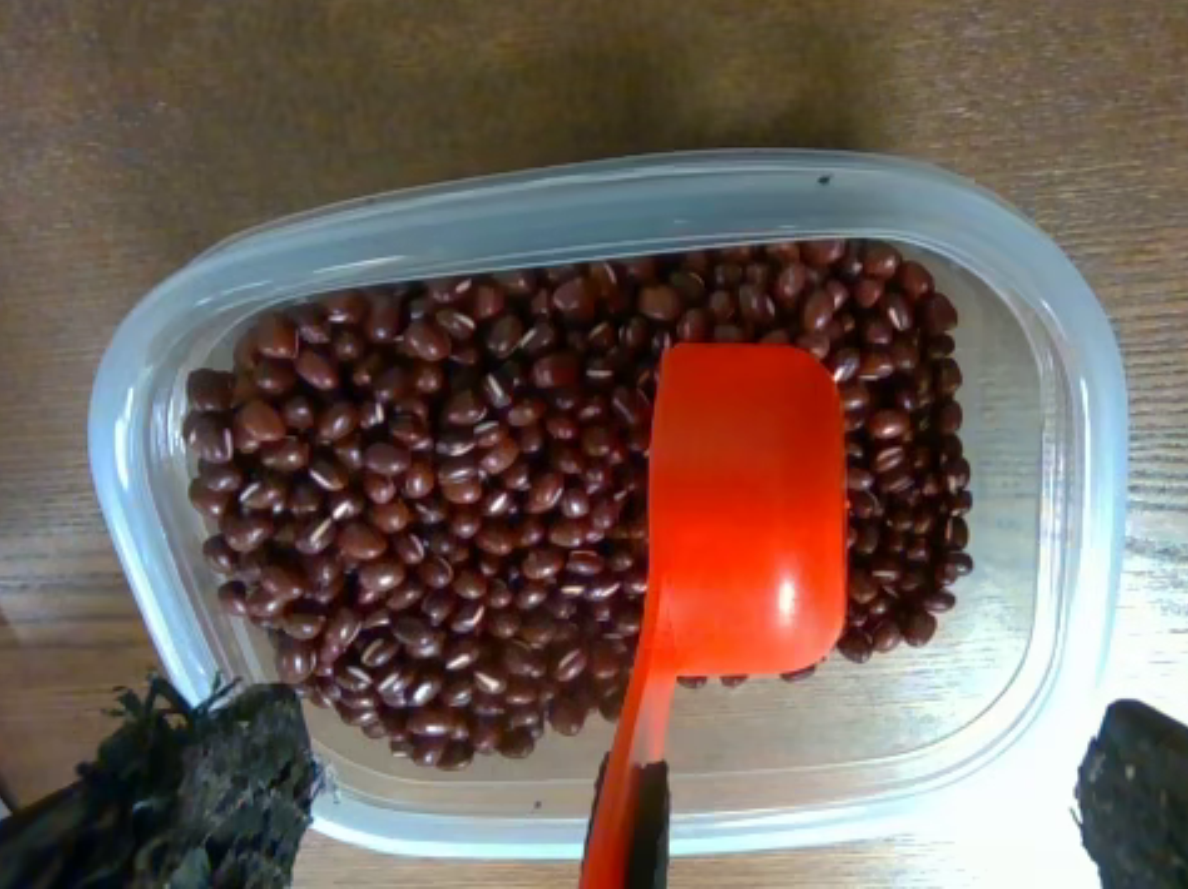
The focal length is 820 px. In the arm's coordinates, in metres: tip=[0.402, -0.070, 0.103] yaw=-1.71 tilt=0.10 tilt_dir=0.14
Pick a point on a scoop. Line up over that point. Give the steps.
Scoop: at (745, 612)
Going straight down, the gripper lands at: (713, 593)
Offset right in the image ≈ 0.005 m
Offset up in the image ≈ -0.003 m
Image right, in the arm's axes = (cos(yaw), sin(yaw)) = (cos(-1.71), sin(-1.71)) = (-0.139, -0.990)
Image up, in the arm's axes = (-sin(yaw), cos(yaw)) = (0.990, -0.139)
Move = offset right * image right + offset up * image up = 0.005 * (-0.139, -0.990) + (-0.003) * (0.990, -0.139) = (-0.004, -0.005) m
Target = tip + move = (0.402, -0.070) + (-0.004, -0.005) = (0.398, -0.075) m
Distance to move = sqrt((-0.004)^2 + (-0.005)^2) = 0.006 m
Lined up to begin with (within 0.02 m)? 0.006 < 0.02, so yes
